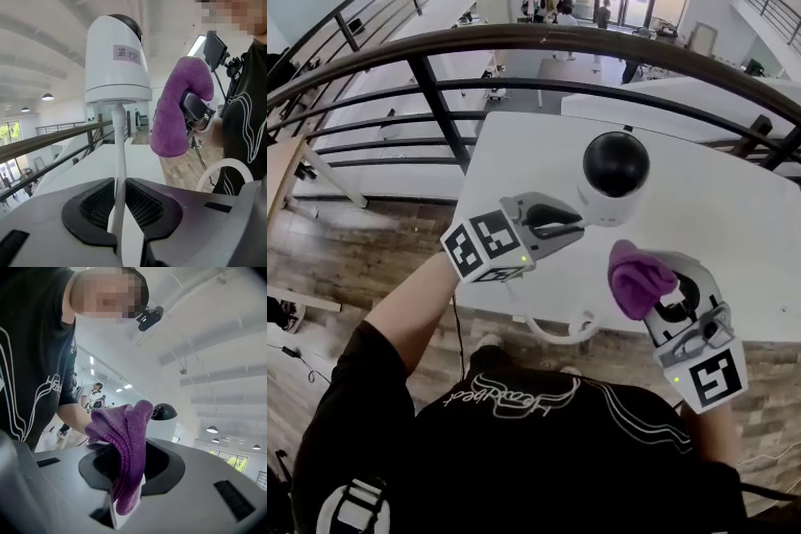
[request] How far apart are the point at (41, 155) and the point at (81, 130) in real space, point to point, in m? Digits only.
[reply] 7.51
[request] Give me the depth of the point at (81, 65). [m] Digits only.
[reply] 3.35
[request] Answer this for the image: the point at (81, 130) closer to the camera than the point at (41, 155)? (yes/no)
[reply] yes
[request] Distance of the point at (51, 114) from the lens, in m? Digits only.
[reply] 4.64
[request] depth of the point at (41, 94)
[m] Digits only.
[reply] 4.01
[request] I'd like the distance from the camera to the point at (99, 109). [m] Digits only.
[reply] 5.82
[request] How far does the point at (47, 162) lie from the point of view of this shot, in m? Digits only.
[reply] 4.97
